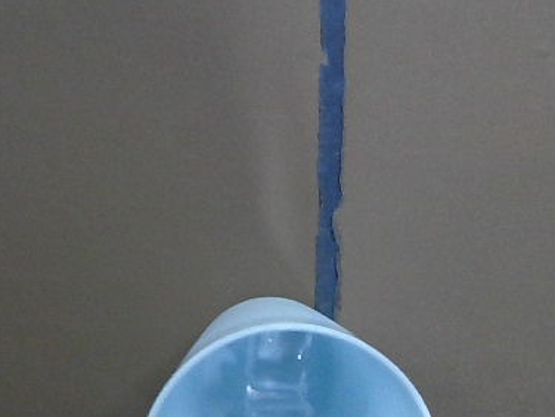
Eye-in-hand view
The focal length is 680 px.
[request] Tell me the distance between the camera and pixel column 396, row 64.
[1] 12.2 centimeters
[2] 25.5 centimeters
[3] 53.2 centimeters
[4] 5.9 centimeters
[reply] 2
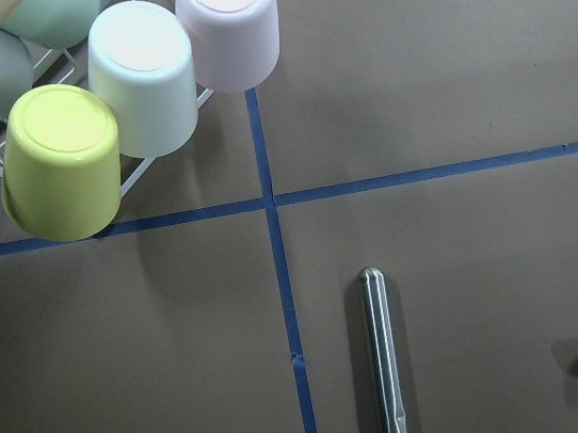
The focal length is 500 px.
[request] Tell me the distance between the camera and pixel column 347, row 394.
[1] 40.9 centimeters
[2] 85.7 centimeters
[reply] 1
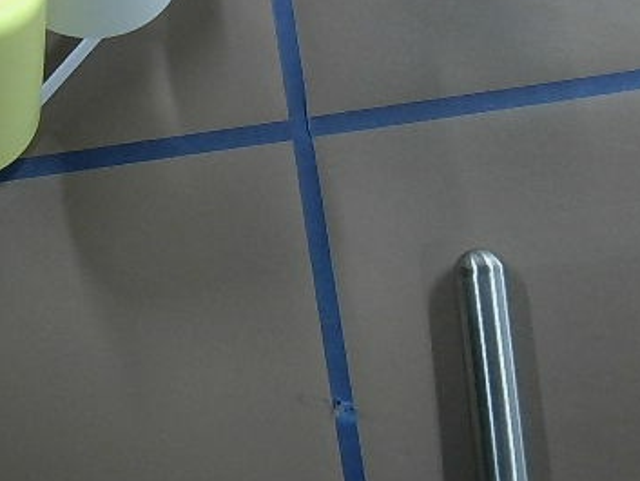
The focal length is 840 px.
[request] Tell me the distance between the camera and pixel column 454, row 380.
[1] 72.5 centimeters
[2] 40.4 centimeters
[reply] 2
